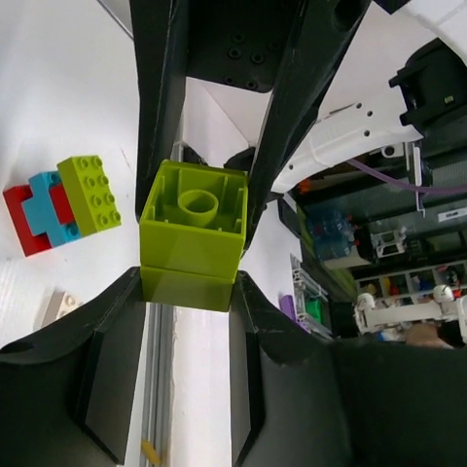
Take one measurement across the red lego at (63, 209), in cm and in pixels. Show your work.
Actual size ~ 3.2 cm
Opposite edges: (55, 186), (68, 223)
Size in pixels = sqrt((68 - 55)**2 + (223 - 186)**2) = 39 px
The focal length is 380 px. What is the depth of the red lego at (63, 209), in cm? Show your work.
Distance from the camera = focal length * actual size / size in pixels = 380 * 3.2 / 39 = 31.2 cm
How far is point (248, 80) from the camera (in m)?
0.169
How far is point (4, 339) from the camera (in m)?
0.316
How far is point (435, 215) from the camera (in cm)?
418.1
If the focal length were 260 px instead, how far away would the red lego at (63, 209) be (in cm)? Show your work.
Distance from the camera = focal length * actual size / size in pixels = 260 * 3.2 / 39 = 21.3 cm
